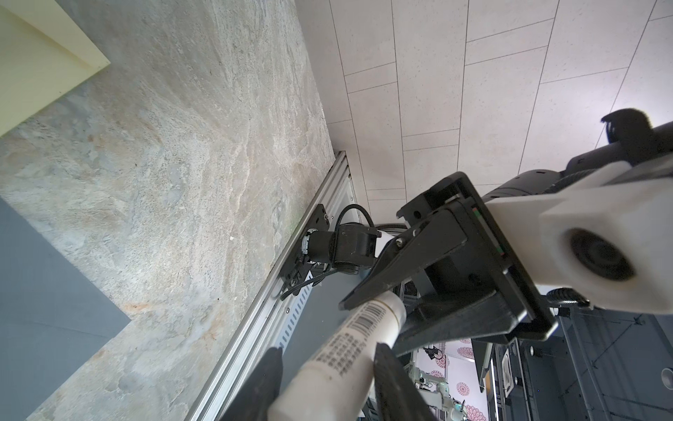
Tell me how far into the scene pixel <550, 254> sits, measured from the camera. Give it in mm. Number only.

92

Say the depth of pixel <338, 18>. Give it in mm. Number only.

502

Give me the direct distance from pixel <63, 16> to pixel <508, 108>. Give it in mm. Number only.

677

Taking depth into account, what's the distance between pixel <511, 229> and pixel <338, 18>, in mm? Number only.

561

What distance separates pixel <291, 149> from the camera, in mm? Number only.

458

